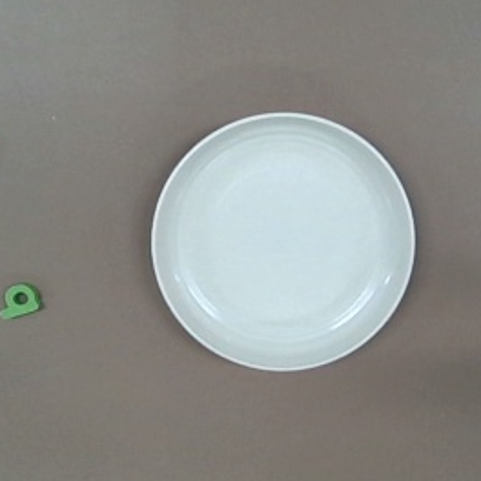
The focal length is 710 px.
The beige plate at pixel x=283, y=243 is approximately 20.1 centimeters in width.
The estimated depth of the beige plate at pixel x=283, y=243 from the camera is 55.2 centimeters.
